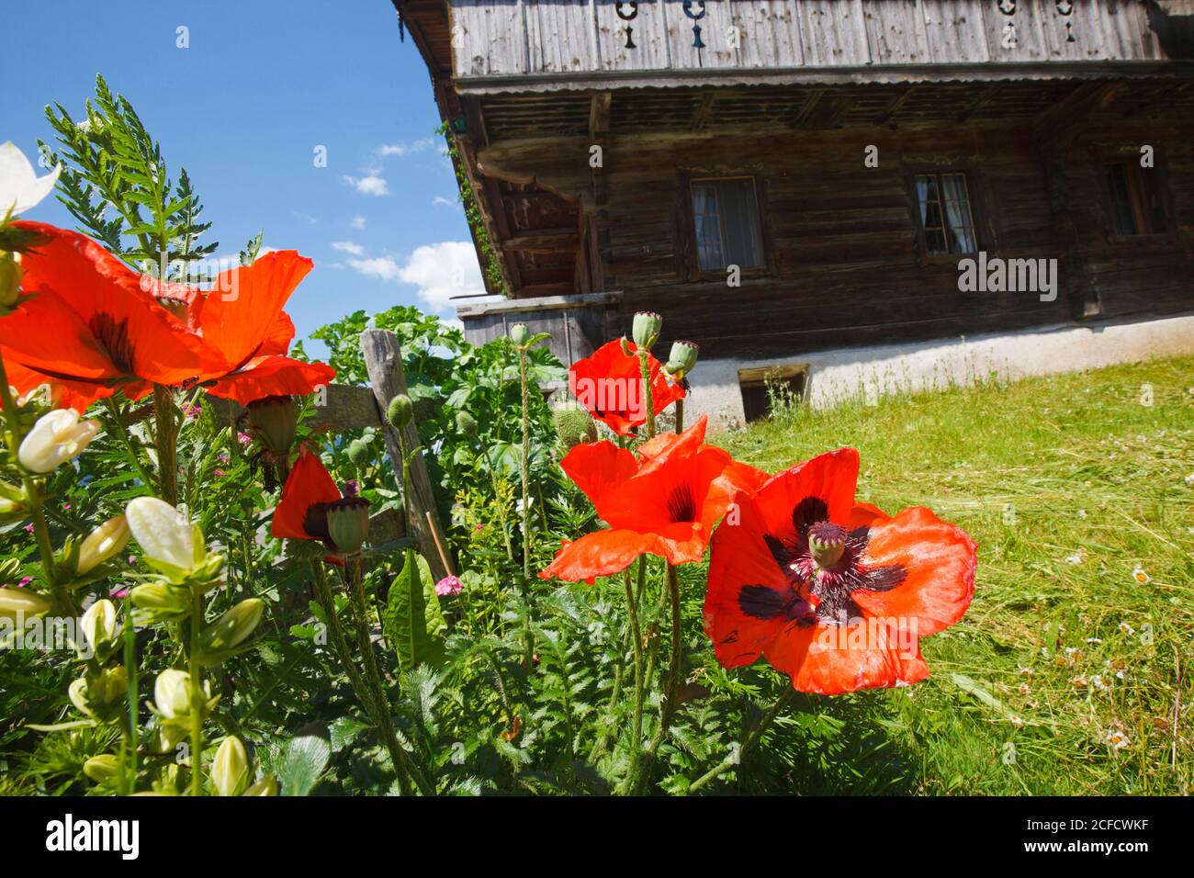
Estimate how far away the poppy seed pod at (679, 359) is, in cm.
97.8
